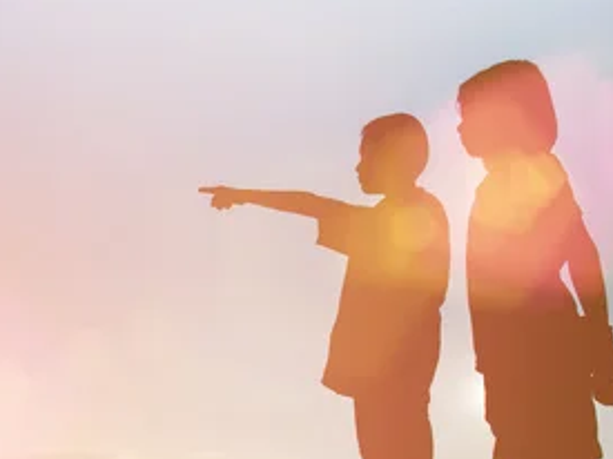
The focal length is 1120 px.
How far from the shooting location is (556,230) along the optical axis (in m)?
5.27

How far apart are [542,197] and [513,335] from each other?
66cm

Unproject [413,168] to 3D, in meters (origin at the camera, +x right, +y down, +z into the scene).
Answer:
(0.55, -0.31, 5.97)

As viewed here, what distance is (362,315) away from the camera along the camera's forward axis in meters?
5.78

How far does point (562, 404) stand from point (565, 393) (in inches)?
2.0

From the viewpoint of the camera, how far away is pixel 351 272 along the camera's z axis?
5919 millimetres

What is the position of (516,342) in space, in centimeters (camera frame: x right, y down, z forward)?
(95, 52, 520)

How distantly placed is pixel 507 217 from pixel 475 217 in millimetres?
163

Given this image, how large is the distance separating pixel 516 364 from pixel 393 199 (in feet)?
3.92

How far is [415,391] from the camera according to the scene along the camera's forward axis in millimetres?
5636

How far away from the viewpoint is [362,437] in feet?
18.5

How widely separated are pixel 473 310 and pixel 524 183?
0.64 meters

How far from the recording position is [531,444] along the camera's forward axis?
16.5 feet

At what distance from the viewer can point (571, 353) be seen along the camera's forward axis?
5107 millimetres

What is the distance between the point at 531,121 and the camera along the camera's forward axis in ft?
17.7

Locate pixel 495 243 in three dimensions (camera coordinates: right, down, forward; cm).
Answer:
(88, 7, 539)

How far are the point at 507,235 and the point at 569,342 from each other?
1.93 ft

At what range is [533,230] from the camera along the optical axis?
5.32m
